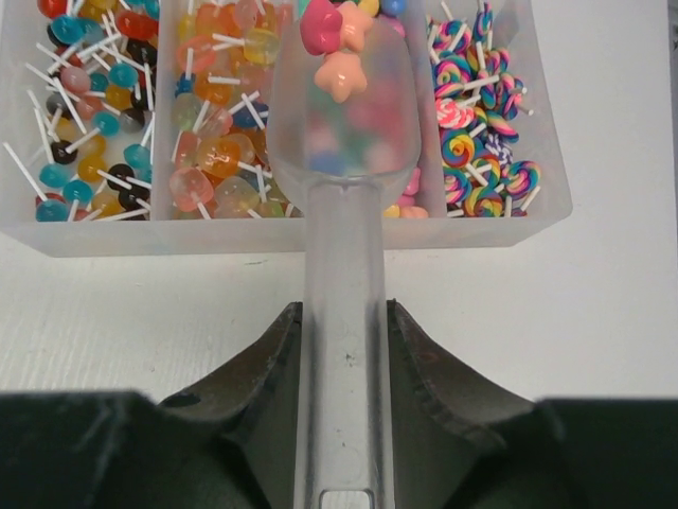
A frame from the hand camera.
Give the depth of point (485, 403) relative to the camera. Report lengths in inches. Digits only.
Answer: 2.8
Please compute the straight-line distance between point (388, 243) and point (485, 403). Report lengths in inches. Digits only.
Answer: 7.8
Can you tell how far point (37, 358) is from the camera in inches? Digits only.
Answer: 9.4
does the camera sit more than 12 in from point (370, 150)
Answer: No.
